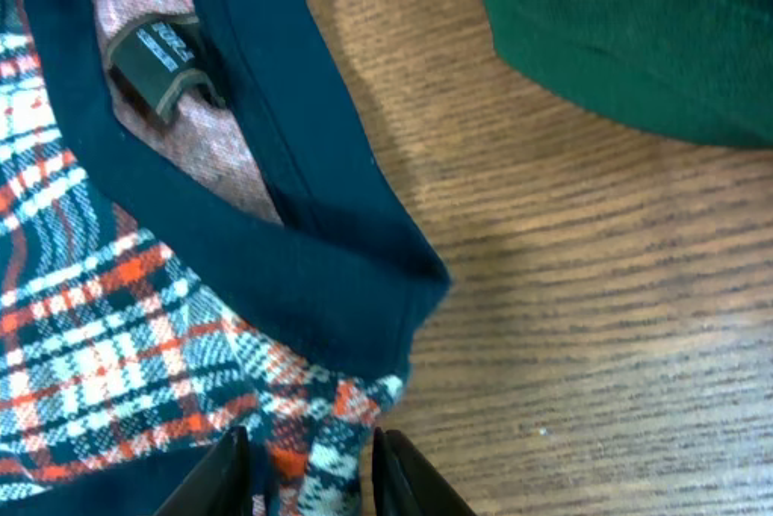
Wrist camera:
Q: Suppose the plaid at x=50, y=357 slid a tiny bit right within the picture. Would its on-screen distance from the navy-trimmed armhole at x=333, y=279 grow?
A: No.
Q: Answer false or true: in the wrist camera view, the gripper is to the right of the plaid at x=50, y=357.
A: True.
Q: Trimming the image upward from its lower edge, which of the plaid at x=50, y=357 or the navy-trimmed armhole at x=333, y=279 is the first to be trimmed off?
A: The plaid.
